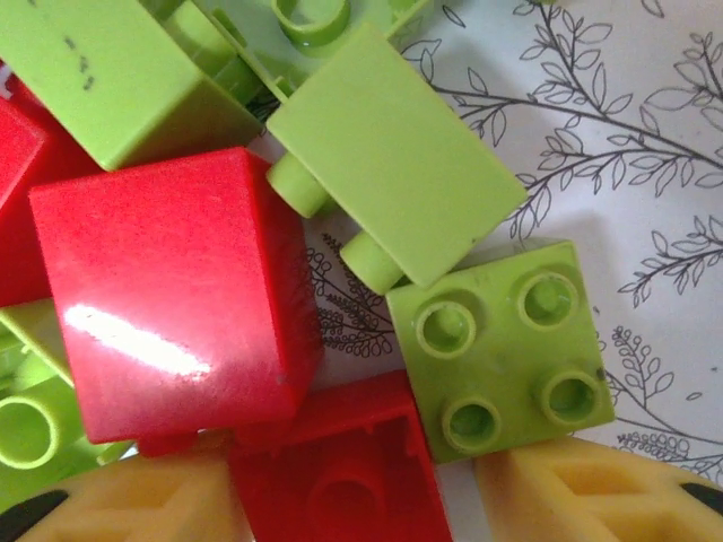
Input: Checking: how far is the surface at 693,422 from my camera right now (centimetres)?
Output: 9.0 centimeters
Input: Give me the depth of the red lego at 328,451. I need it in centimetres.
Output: 7.4 centimeters
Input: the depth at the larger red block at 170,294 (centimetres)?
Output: 6.1 centimeters
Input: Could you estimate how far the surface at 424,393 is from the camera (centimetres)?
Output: 7.3 centimeters
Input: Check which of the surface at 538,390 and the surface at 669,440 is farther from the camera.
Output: the surface at 669,440
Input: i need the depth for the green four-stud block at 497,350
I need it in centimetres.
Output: 7.1 centimeters
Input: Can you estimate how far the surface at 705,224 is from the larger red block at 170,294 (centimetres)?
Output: 9.9 centimeters
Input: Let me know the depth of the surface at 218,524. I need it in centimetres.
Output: 6.7 centimeters
